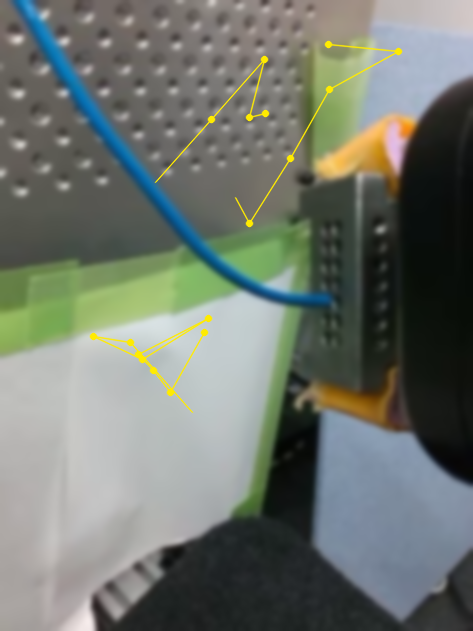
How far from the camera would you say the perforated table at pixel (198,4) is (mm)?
277
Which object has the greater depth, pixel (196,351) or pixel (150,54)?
pixel (196,351)
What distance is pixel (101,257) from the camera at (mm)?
300
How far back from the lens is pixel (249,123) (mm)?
341
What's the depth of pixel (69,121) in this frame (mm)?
255
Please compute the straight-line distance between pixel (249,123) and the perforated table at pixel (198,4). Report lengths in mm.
77
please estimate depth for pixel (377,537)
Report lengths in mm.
609
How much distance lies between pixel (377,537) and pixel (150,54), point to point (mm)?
517
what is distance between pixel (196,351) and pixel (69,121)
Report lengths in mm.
183
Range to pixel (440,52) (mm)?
474
